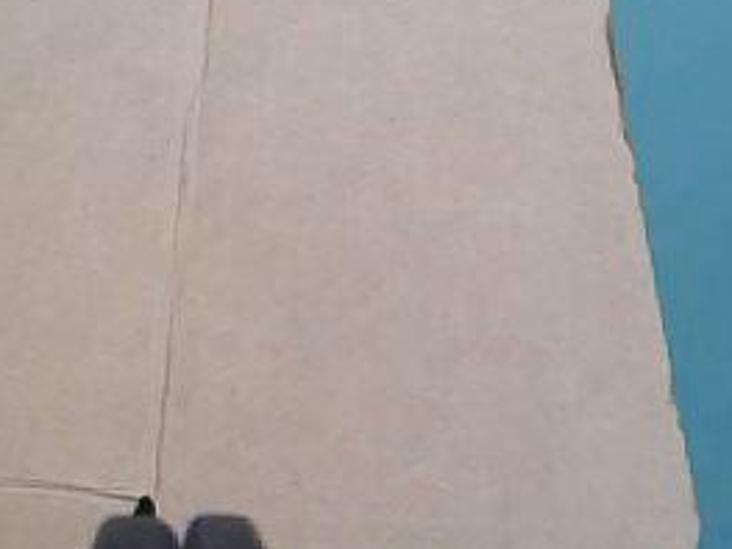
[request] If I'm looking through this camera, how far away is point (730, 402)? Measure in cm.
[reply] 27.8 cm
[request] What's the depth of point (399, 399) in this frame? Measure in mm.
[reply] 268 mm
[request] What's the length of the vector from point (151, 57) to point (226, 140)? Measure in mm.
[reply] 30 mm
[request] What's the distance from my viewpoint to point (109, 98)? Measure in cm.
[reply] 30.0 cm
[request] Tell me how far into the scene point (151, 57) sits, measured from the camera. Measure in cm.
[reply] 30.9 cm
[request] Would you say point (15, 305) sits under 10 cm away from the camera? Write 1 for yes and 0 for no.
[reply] 0
